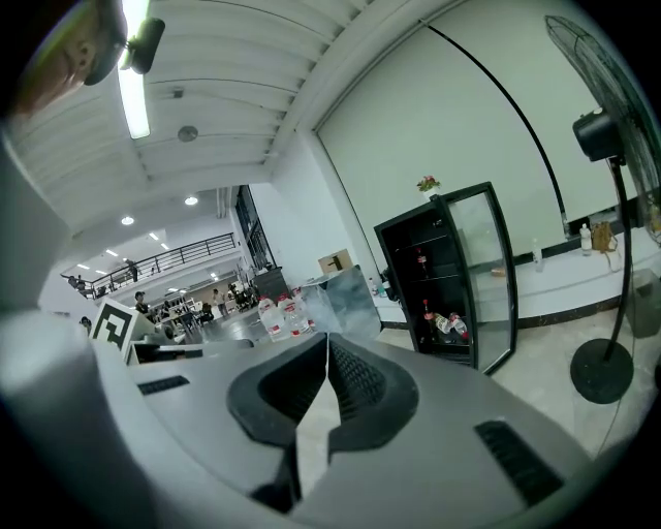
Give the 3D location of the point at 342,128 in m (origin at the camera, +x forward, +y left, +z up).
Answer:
(1.444, -0.135, 1.481)

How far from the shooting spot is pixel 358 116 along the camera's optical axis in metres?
1.25

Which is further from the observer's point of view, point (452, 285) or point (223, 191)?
point (223, 191)

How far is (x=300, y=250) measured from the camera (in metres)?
2.48

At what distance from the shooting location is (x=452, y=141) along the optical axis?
2.620 feet

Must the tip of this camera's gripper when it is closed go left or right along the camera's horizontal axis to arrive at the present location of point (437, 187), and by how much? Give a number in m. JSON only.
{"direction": "right", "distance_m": 0.577}

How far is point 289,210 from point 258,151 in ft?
3.63

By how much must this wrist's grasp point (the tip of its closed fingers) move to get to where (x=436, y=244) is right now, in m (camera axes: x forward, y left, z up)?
(0.760, -0.673, 0.152)

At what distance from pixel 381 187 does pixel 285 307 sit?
1.77 meters

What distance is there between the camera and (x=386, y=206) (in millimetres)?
1417

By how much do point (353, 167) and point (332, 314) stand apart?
5.006 feet

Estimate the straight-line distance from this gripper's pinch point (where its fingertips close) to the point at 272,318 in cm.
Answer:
208.9

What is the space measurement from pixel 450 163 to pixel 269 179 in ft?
8.77

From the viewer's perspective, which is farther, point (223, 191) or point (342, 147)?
point (223, 191)

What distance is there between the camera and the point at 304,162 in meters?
1.76

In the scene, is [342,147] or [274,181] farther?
[274,181]

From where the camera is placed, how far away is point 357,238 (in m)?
1.71

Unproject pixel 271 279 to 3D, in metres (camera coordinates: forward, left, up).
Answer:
(2.499, 0.991, -0.325)

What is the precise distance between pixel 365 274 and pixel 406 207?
79.2 centimetres

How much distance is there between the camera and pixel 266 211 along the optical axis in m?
3.04

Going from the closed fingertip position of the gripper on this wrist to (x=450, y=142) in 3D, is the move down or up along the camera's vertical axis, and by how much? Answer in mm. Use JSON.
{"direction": "up", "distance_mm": 930}

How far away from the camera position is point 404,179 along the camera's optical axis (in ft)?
3.93

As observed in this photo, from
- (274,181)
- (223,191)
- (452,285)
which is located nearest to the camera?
(452,285)

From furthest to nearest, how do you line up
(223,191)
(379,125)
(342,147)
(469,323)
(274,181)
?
(223,191) → (274,181) → (342,147) → (379,125) → (469,323)

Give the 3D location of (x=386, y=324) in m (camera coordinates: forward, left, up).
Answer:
(1.622, -0.635, -0.731)

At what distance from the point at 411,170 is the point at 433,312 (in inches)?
44.41

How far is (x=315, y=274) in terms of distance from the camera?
7.695ft
